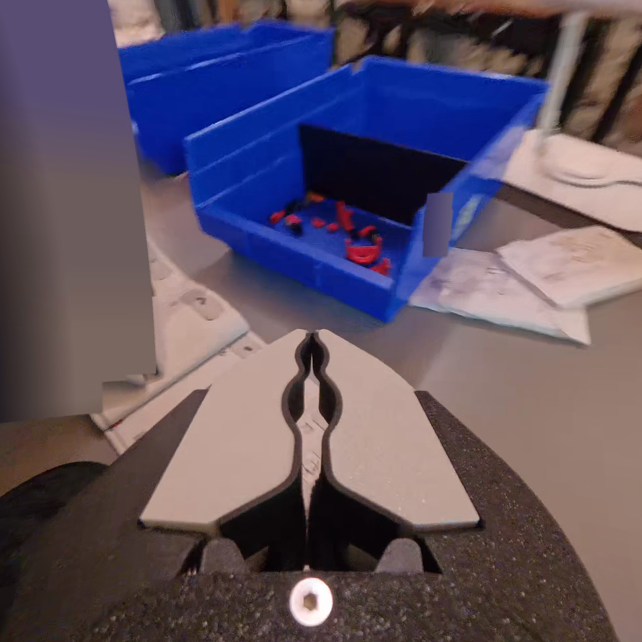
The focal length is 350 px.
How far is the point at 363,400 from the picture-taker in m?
0.090

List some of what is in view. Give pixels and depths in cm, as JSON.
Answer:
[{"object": "blue bin", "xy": [289, 250], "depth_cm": 28.6}]

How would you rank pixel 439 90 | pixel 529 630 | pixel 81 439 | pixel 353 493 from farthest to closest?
1. pixel 439 90
2. pixel 81 439
3. pixel 353 493
4. pixel 529 630

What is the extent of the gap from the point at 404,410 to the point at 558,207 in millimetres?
429

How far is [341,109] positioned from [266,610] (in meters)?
0.492

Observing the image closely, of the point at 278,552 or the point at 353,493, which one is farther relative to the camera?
the point at 278,552

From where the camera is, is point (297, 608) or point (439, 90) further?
point (439, 90)

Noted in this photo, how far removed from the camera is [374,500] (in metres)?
0.064

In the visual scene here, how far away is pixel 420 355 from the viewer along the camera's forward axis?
0.271m

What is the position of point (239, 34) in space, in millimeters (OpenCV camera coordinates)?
(-131, -459, 632)

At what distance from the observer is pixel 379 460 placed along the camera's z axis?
0.073 m

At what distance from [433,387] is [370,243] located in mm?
174

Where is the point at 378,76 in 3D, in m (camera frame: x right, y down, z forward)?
(0.069, -0.284, 0.455)

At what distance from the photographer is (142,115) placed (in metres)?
0.428

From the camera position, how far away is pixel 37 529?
176mm

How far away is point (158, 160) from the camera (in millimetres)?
473

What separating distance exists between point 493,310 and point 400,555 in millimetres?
272

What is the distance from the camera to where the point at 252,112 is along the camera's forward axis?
34.6 centimetres
